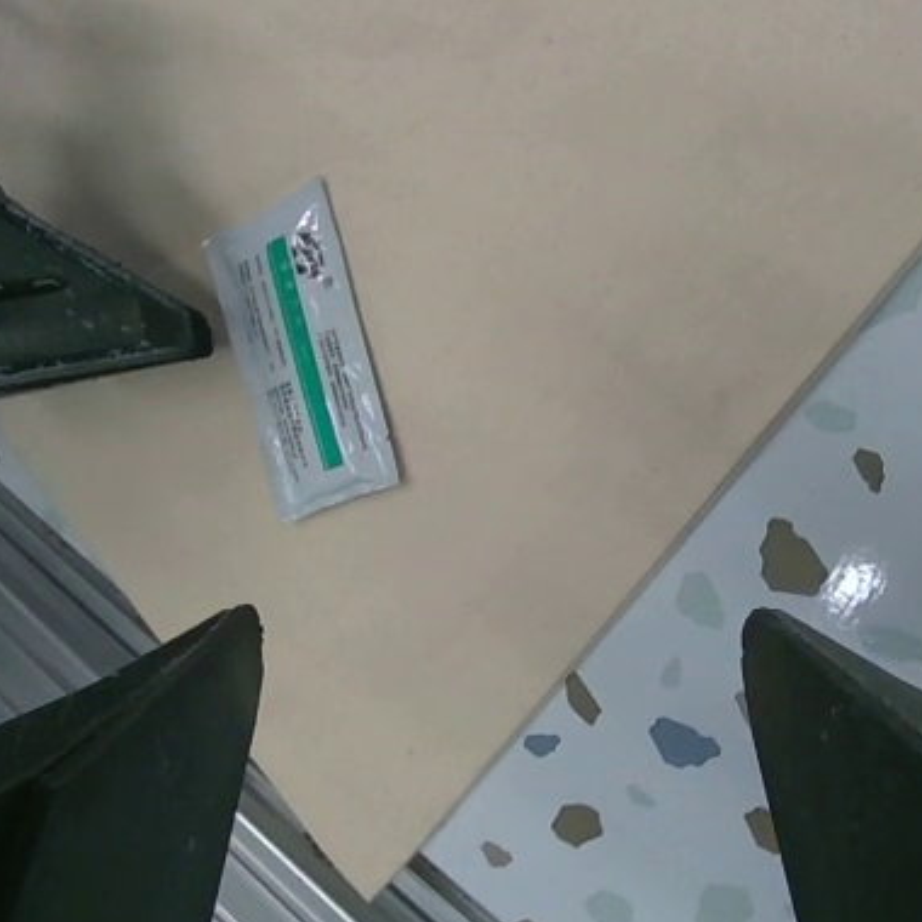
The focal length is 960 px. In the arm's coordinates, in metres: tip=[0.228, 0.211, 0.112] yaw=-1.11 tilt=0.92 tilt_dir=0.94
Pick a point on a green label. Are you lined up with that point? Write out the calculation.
Green label: at (287, 294)
Going straight down, the gripper lands at: (715, 556)
Gap right in the picture ≈ -0.133 m
Gap up in the picture ≈ 0.073 m
Picture right, in the arm's axes = (cos(yaw), sin(yaw)) = (cos(-1.11), sin(-1.11)) = (0.445, -0.896)
Picture up, in the arm's axes = (-sin(yaw), cos(yaw)) = (0.896, 0.445)
Move = gap right × picture right + gap up × picture up = -0.133 × (0.445, -0.896) + 0.073 × (0.896, 0.445) = (0.006, 0.152) m
Goal = tip + move = (0.228, 0.211) + (0.006, 0.152) = (0.234, 0.363) m
Distance to move = √(0.006² + 0.152²) = 0.152 m
Lined up (within 0.02 m)? 0.152 ≥ 0.02, so no
